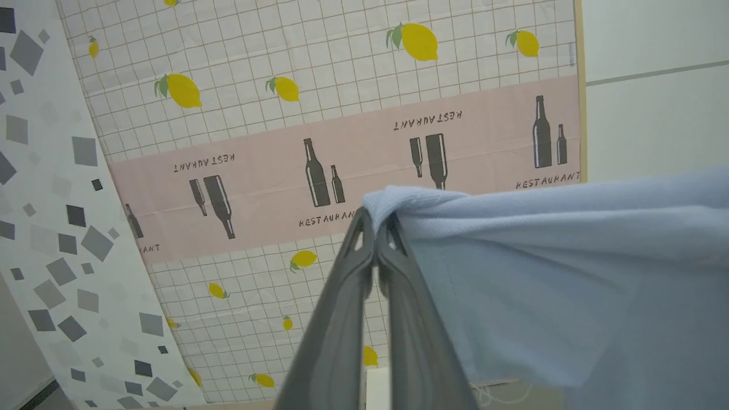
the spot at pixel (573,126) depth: 689 millimeters
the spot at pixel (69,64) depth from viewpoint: 648 millimeters
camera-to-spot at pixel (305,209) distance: 736 millimeters
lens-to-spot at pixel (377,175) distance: 716 millimeters
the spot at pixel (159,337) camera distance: 837 millimeters
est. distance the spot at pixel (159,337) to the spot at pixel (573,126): 1333 millimeters
